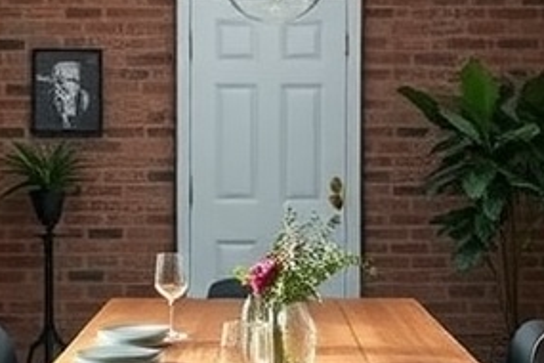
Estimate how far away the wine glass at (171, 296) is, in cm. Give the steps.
Edges: (164, 252), (179, 341)
Real size ≈ 23.8 cm
Size in the image = √((179 - 164)² + (341 - 252)²) = 90 px
Focal length ≈ 1530 px
Distance from the camera = focal length · real size / size in the image = 1530 · 23.8 / 90 = 404.6 cm
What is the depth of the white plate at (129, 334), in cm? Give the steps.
Edges: (96, 336), (170, 336)
Real size ≈ 19.6 cm
Size in the image = 170 - 96 = 74 px
Distance from the camera = focal length · real size / size in the image = 1530 · 19.6 / 74 = 405.2 cm
